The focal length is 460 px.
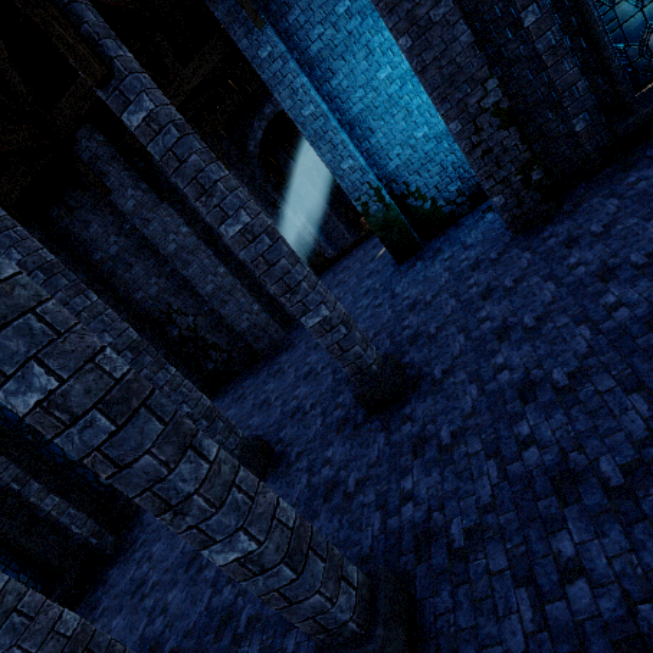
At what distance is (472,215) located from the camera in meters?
12.1

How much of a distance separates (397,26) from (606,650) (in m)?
8.69

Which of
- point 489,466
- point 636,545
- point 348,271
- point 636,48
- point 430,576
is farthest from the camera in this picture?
point 348,271

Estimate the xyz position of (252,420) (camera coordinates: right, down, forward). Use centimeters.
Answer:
(-175, 230, 1101)

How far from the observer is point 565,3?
7841mm

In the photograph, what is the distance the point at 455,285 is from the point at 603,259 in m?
3.11

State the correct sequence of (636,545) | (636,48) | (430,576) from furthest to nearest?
(636,48), (430,576), (636,545)

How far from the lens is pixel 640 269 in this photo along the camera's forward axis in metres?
5.56

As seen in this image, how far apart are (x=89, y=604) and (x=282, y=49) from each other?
12.5 meters

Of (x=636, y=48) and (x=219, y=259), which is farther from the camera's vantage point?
(x=219, y=259)

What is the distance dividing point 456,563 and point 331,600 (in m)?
1.34

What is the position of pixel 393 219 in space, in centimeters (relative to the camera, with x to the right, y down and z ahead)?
(181, -277, 1240)

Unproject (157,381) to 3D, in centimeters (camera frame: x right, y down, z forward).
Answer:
(-273, 93, 764)

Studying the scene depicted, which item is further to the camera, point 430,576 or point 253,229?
point 253,229

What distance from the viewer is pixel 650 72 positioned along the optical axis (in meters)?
8.33

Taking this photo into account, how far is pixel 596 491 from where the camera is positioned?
142 inches

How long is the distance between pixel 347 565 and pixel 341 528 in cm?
193

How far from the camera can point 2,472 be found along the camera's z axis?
947 cm

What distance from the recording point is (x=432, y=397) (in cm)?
646

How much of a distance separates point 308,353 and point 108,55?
25.7 feet

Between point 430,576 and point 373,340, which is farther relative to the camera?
point 373,340

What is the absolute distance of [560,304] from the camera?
20.2 feet

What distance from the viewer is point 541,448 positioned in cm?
437
